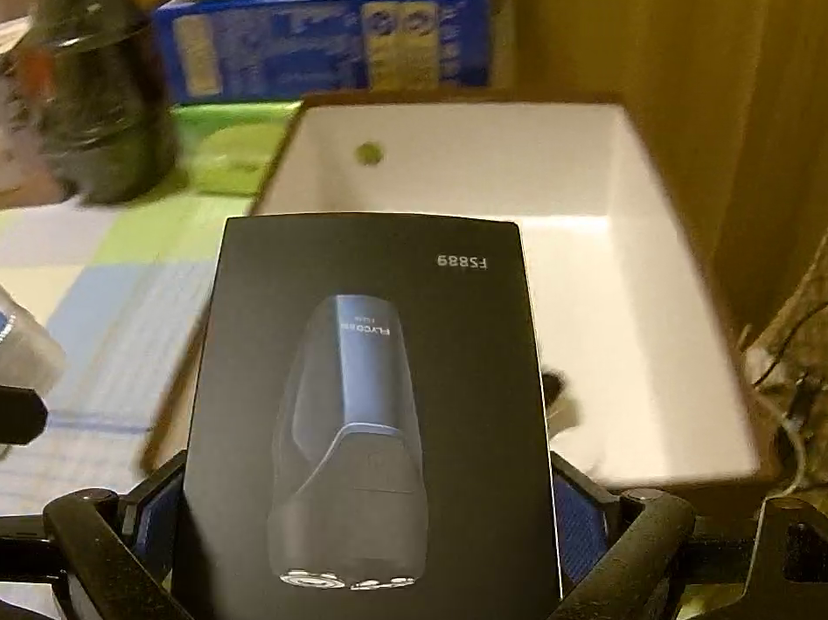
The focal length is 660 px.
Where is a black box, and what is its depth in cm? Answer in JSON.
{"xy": [371, 486], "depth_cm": 11.6}
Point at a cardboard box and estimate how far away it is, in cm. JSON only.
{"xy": [240, 49], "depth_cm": 51.1}
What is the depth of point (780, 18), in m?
0.61
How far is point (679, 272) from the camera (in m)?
0.33
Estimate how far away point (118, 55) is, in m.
0.54
